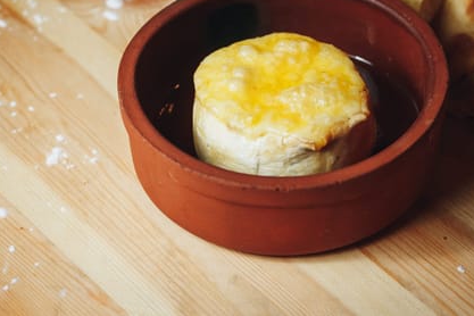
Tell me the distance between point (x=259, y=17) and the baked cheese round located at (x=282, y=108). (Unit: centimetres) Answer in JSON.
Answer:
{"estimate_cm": 9.6}
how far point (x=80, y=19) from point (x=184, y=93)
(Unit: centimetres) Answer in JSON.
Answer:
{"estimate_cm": 10.6}
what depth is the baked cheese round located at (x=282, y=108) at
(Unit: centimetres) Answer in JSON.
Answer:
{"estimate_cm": 56.7}
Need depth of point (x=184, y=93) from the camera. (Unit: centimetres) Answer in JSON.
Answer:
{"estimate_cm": 64.1}
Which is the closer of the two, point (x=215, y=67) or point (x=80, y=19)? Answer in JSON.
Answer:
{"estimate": "point (x=215, y=67)"}
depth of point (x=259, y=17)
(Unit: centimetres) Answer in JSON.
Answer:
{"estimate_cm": 65.0}
